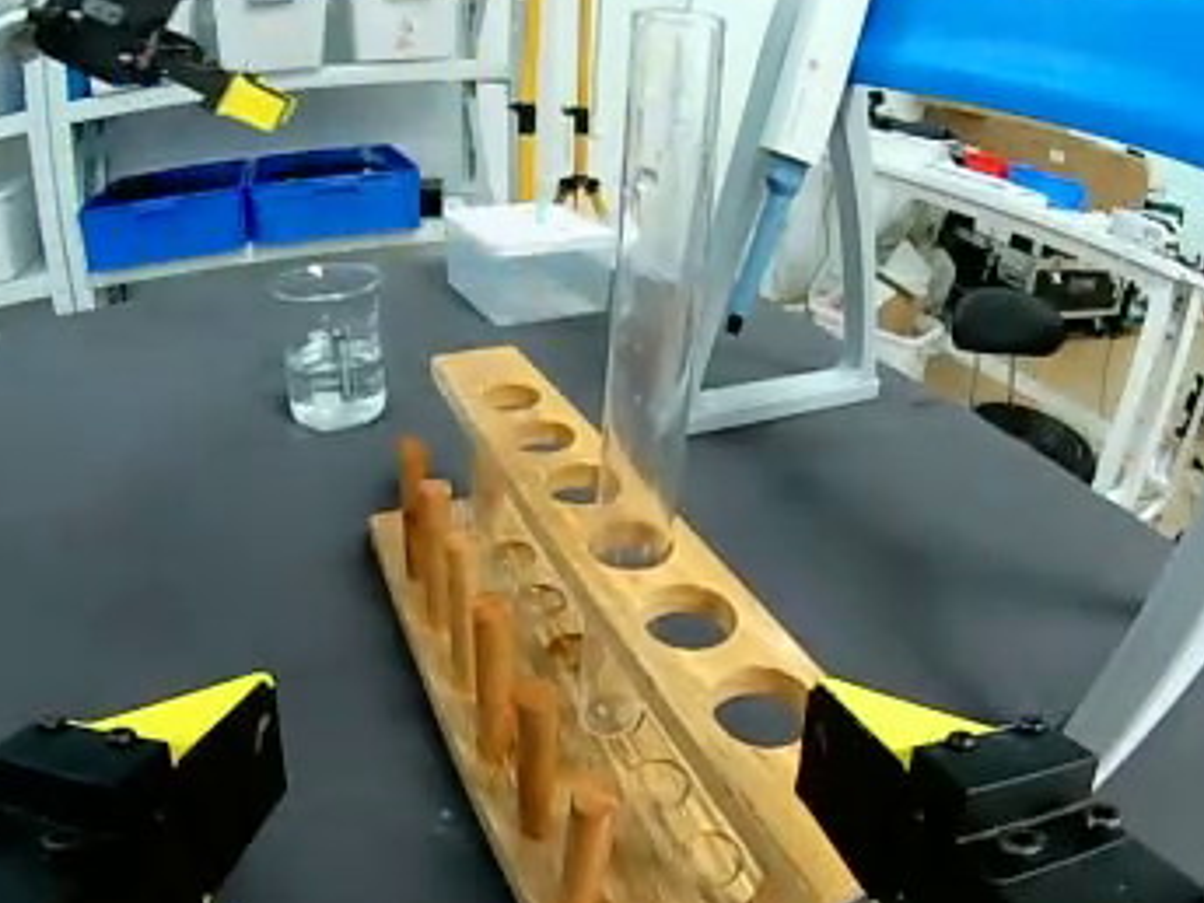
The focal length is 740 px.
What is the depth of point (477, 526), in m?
0.311
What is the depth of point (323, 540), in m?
0.324
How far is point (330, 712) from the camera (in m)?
0.236
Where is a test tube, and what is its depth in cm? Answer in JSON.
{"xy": [677, 47], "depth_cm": 12.7}
